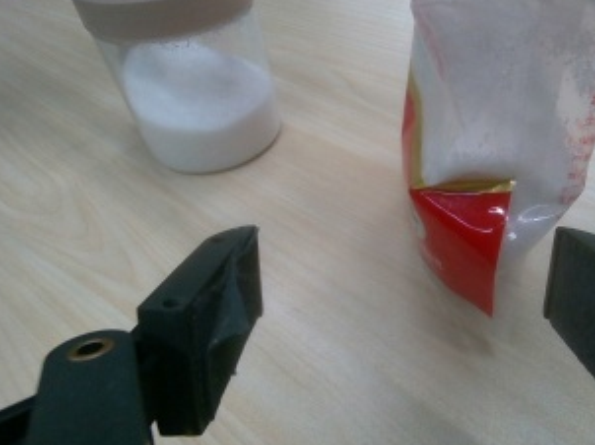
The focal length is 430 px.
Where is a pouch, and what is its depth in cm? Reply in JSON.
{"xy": [509, 113], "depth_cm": 10.8}
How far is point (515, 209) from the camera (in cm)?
12.6
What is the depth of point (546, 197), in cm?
12.2
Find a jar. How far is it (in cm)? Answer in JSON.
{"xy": [188, 83], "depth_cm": 20.1}
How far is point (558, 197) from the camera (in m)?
0.12
